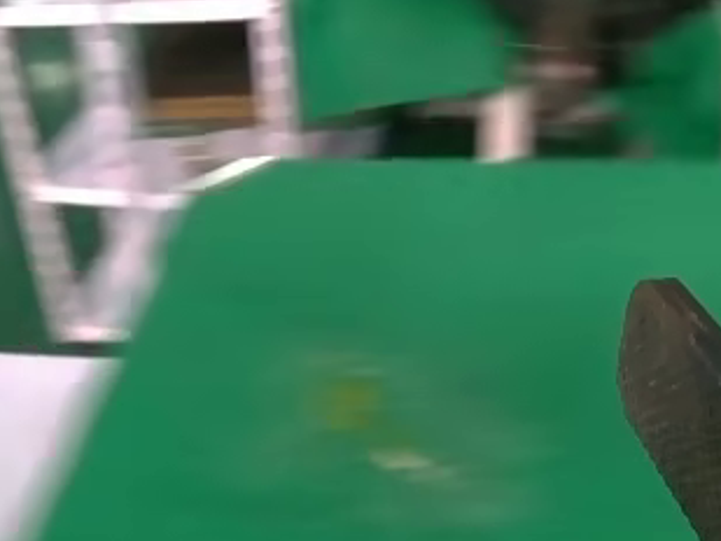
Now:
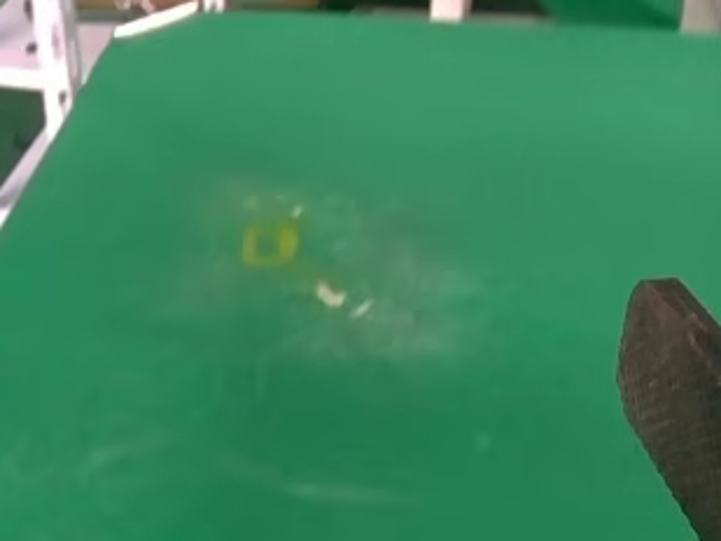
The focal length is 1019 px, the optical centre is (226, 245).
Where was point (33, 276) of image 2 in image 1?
[123, 447]
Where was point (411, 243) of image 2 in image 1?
[473, 404]
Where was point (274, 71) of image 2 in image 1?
[337, 227]
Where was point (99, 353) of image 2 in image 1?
[186, 525]
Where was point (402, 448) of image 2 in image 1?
out of view
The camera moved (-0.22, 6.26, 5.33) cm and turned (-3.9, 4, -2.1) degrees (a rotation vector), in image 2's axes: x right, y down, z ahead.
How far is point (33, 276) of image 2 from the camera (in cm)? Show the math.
Match in image 1: (123, 447)
Lens distortion: small
Without the rotation = (123, 447) rotated by (3.9, -4, 2.1) degrees = (46, 372)
Disparity in y = 372 - 276 = 96 px
Pixels from centre = 372 - 245 = 127 px
Depth = (focal length * move down - pixels from centre * move ahead) / disparity = (1019 * 6.26 - 127 * 5.33) / 96 = (6378.94 - 676.91) / 96 = 5702.03 / 96 = 59.4 cm
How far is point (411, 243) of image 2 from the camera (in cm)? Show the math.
Match in image 1: (473, 404)
Lens distortion: small
Without the rotation = (473, 404) rotated by (3.9, -4, 2.1) degrees = (392, 339)
Disparity in y = 339 - 243 = 96 px
Pixels from centre = 339 - 245 = 94 px
Depth = (focal length * move down - pixels from centre * move ahead) / disparity = (1019 * 6.26 - 94 * 5.33) / 96 = (6378.94 - 501.02) / 96 = 5877.92 / 96 = 61.2 cm
